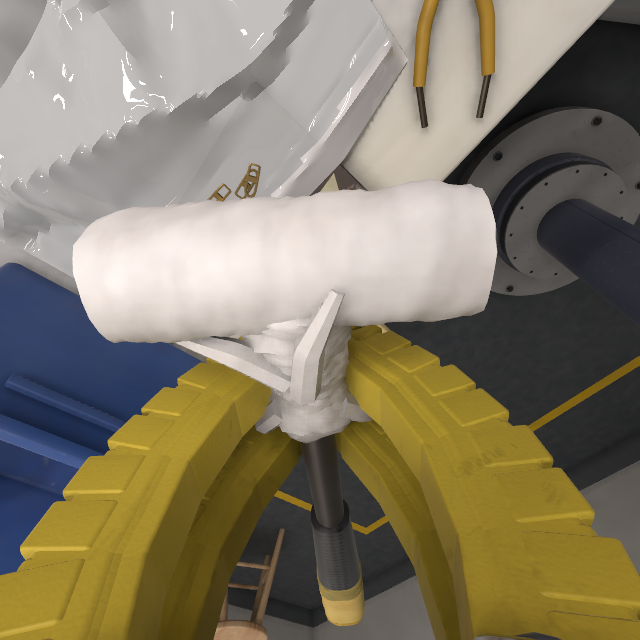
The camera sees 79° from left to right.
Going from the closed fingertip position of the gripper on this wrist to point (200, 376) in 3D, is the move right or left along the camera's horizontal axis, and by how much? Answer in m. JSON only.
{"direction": "left", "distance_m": 0.032}

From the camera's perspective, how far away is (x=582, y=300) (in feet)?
4.393

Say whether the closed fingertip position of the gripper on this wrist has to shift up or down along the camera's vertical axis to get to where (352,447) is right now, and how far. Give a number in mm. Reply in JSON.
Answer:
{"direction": "down", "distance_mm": 20}

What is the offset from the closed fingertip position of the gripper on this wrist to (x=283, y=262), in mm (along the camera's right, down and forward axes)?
(-5, -31, -74)

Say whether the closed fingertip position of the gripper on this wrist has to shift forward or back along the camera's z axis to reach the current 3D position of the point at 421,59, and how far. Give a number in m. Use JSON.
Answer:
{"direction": "forward", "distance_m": 0.157}

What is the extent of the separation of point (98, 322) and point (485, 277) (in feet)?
0.248

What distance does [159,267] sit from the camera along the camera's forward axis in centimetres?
7.1

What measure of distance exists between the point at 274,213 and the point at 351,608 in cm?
25.7

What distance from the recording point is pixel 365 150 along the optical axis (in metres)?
0.348

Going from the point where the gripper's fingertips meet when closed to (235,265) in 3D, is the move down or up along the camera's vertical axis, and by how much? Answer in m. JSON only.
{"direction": "up", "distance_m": 0.030}

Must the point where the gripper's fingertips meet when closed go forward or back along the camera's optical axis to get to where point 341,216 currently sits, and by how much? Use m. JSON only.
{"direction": "back", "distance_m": 0.073}

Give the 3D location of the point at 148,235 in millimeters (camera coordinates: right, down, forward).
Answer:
(-32, -16, 73)

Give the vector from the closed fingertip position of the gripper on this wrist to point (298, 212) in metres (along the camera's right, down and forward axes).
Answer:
(-0.002, -0.041, -0.072)

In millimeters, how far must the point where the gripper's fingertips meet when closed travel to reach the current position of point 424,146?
284

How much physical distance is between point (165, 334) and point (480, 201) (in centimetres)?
6.8

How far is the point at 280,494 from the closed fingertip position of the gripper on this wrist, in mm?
1988

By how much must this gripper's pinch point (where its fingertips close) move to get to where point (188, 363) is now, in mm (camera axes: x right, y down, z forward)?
(-152, 31, 312)

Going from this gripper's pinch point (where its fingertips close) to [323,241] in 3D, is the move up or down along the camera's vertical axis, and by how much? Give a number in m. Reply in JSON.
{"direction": "up", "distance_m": 0.035}

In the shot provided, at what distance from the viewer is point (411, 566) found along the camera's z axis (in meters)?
2.290

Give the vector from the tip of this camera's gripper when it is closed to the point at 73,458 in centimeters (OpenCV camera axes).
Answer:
(-18.6, 8.5, 15.2)
